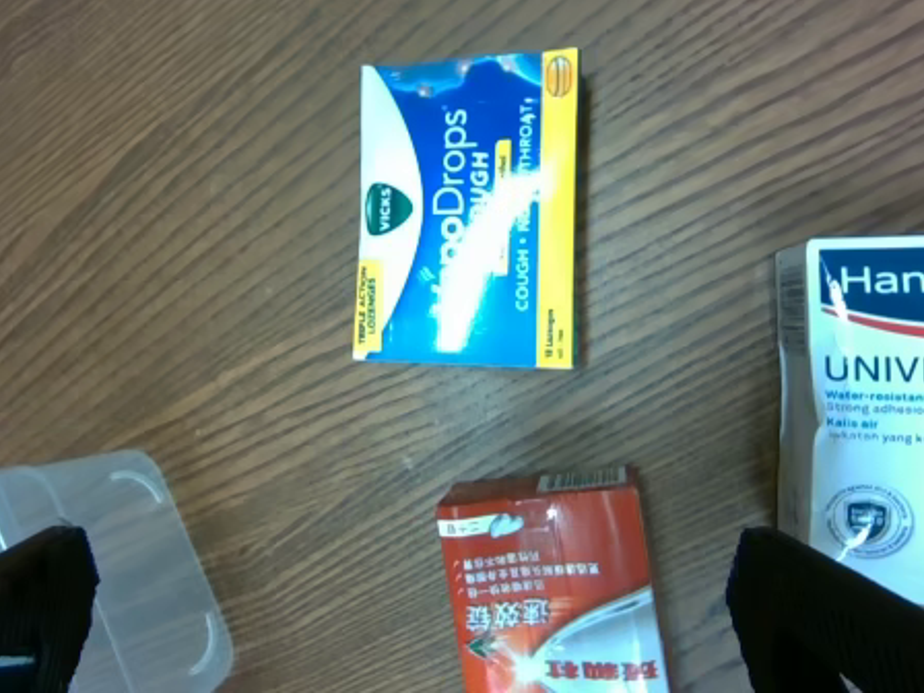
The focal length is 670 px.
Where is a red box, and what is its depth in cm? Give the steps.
Pixel: (543, 539)
Edges: (454, 604), (648, 575)
Apparent size = sqrt((648 - 454)^2 + (604 - 575)^2) = 196 px
True size ≈ 6.6 cm
Distance from the camera = focal length * true size / apparent size = 670 * 6.6 / 196 = 22.6 cm
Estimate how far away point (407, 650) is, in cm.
27.5
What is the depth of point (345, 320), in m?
0.286
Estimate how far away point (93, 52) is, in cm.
32.9
